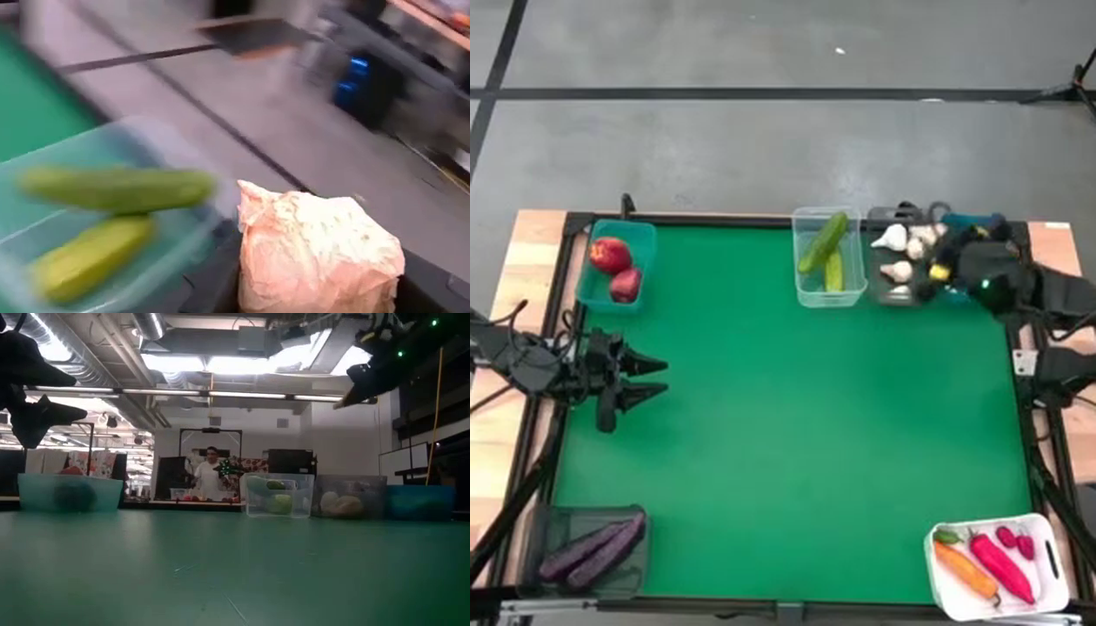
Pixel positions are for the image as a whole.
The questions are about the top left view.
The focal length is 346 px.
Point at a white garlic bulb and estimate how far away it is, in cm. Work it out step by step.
Pixel: (319, 271)
Endpoints: (239, 281), (397, 282)
Size in pixels = √((397 − 239)² + (282 − 281)²) = 158 px
Real size ≈ 3.6 cm
Distance = focal length × real size ÷ size in pixels = 346 × 3.6 ÷ 158 = 7.9 cm
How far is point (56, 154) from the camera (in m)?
0.409
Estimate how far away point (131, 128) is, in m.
0.478
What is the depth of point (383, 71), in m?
2.698
